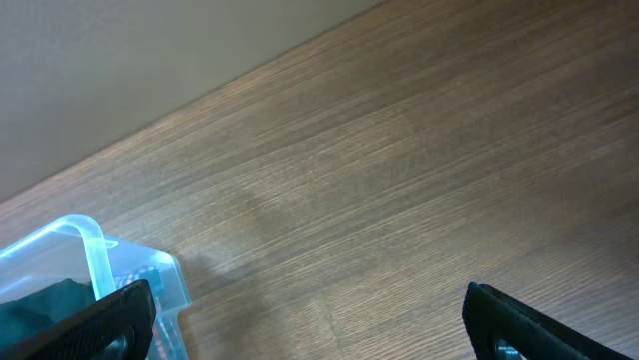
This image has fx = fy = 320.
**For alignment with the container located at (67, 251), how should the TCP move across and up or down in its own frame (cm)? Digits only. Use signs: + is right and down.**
(-21.5, 10.0)

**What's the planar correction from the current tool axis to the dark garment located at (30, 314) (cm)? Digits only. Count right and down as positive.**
(-25.6, 15.7)

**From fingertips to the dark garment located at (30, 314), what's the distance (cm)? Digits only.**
33.0

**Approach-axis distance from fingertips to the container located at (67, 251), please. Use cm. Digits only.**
15.1

